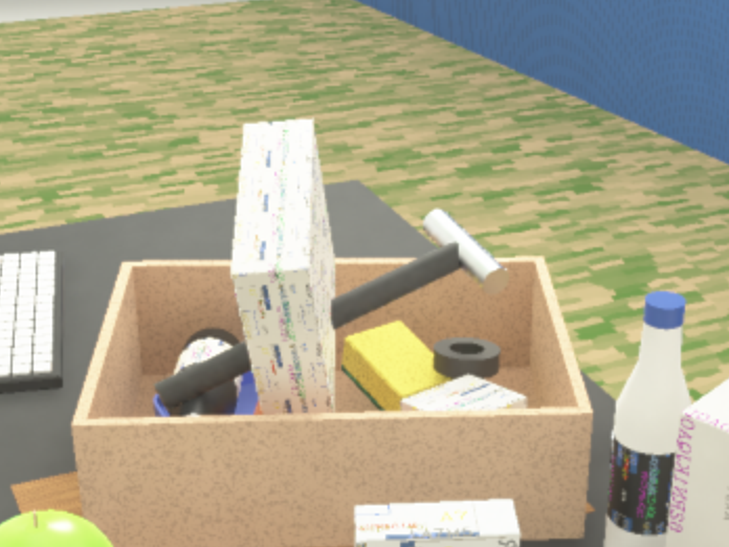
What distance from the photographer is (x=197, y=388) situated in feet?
3.923

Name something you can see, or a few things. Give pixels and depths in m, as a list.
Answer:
- sponge [390, 365]: 1.279 m
- box [285, 269]: 1.068 m

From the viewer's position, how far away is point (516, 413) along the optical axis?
43.45 inches

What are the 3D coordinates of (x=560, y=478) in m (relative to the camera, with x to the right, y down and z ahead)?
(0.157, 0.166, 1.128)

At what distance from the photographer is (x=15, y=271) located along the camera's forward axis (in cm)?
159.9

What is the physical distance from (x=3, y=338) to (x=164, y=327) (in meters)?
0.180

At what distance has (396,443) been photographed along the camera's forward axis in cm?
111.1

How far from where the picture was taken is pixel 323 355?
112.4 cm

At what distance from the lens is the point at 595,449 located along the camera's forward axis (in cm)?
127.9

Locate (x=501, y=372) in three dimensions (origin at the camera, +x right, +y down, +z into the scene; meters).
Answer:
(0.137, 0.098, 1.407)

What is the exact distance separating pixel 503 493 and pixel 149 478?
0.279 meters

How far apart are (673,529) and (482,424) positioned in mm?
184

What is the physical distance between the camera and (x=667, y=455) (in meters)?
1.057

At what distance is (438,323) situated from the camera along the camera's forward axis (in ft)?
4.570

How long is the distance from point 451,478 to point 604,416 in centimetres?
26.3
